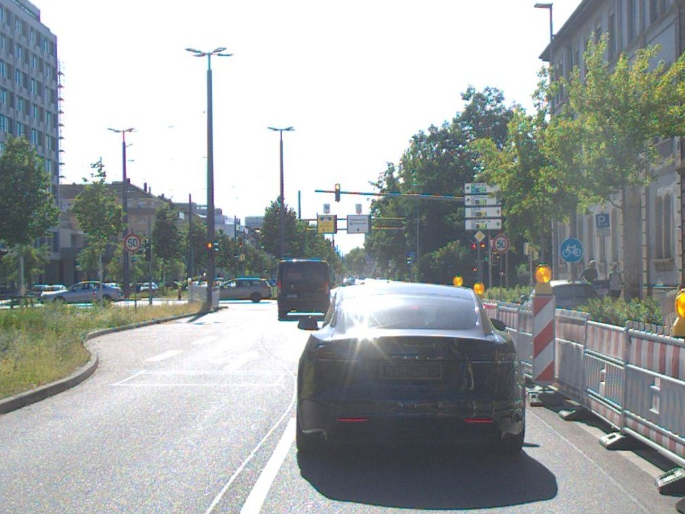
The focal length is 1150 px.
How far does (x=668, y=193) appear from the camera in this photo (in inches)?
1445

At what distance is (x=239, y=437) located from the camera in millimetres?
11066

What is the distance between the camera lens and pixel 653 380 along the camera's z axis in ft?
32.0

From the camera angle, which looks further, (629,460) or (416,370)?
(629,460)

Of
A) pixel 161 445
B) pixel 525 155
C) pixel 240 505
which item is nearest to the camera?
pixel 240 505

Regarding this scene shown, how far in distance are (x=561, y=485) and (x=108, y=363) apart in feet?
43.8

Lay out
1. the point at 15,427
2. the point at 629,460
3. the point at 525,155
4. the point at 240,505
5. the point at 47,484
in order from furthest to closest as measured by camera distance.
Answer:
the point at 525,155 > the point at 15,427 > the point at 629,460 > the point at 47,484 > the point at 240,505

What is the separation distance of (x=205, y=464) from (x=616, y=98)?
60.3 feet

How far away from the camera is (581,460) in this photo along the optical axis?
9.60m

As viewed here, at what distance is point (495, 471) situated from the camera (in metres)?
9.11

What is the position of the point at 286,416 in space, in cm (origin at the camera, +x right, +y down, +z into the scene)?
(-60, 164, 1248)

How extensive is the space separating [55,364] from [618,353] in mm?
9315

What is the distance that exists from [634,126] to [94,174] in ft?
84.5

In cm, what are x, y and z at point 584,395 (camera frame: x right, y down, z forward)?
(274, 150, 1290)

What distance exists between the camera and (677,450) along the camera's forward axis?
8.91 metres

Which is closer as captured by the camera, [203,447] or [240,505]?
[240,505]

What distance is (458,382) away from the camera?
8986 millimetres

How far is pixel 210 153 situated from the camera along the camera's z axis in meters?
58.4

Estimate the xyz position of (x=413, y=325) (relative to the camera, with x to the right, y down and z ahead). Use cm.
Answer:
(56, 51, 911)

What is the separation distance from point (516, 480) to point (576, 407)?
420cm

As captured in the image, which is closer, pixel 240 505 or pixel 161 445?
pixel 240 505

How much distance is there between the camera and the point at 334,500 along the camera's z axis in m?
7.92

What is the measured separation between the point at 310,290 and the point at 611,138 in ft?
67.9
